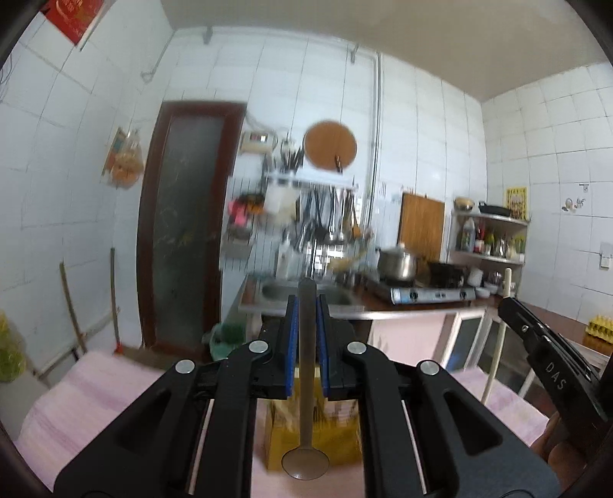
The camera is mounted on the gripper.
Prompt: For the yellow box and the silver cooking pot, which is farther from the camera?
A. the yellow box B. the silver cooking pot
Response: B. the silver cooking pot

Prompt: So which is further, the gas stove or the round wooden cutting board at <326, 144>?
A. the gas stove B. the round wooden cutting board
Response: B. the round wooden cutting board

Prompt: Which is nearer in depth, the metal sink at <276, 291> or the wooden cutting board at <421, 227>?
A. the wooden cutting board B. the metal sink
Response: B. the metal sink

